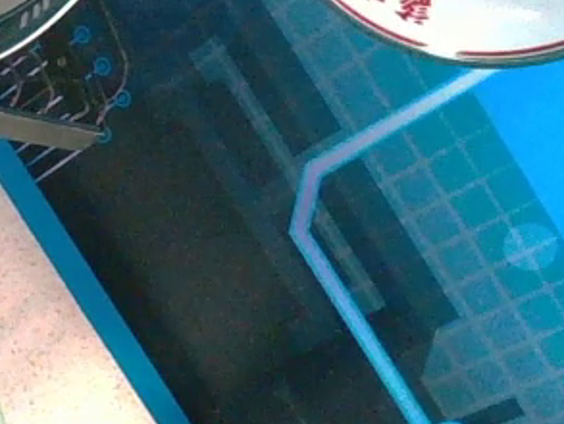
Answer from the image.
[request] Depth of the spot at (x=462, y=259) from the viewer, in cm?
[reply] 69.4
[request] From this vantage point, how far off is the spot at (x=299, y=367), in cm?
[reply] 75.7
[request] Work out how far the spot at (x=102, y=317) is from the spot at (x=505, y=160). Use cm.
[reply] 41.1
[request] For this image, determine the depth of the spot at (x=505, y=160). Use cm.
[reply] 66.2
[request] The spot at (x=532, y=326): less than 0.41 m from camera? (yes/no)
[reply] No.
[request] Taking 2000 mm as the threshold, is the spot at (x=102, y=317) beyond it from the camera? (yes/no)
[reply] No.
